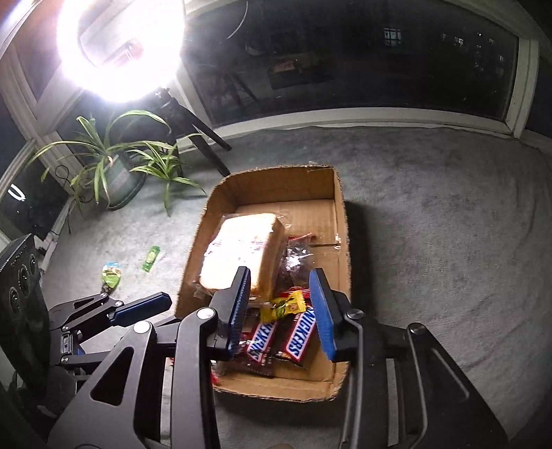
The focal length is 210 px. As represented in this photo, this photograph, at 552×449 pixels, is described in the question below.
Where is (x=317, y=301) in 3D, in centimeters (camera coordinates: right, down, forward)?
(2.0, 3.7, 9.7)

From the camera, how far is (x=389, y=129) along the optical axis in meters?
0.370

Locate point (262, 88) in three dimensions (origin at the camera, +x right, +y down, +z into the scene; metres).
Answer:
(-0.030, -0.295, 0.400)

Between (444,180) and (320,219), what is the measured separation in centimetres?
23.2

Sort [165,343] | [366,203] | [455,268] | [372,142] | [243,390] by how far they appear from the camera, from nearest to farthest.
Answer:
1. [165,343]
2. [243,390]
3. [455,268]
4. [366,203]
5. [372,142]

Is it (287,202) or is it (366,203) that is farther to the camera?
(287,202)

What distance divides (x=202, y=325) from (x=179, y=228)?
318 millimetres

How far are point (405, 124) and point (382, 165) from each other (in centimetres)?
16.6

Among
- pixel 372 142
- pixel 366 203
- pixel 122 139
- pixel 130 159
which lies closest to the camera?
pixel 366 203

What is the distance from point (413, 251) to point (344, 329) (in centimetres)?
21.5

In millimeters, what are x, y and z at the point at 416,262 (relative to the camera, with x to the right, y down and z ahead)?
(173, 48, 221)

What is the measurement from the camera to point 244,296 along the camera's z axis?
98mm

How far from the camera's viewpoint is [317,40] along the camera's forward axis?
290 millimetres

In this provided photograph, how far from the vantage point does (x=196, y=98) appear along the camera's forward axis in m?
0.417

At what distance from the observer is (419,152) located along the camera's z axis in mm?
316

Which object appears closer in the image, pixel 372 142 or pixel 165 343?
pixel 165 343

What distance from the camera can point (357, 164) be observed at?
0.335 meters

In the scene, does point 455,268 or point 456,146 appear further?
point 456,146

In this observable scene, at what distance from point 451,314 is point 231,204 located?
34.1cm

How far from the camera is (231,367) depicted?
7.77 inches

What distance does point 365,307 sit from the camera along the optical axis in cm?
21.2

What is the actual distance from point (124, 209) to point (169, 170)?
217 mm

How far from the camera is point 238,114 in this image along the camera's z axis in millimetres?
461
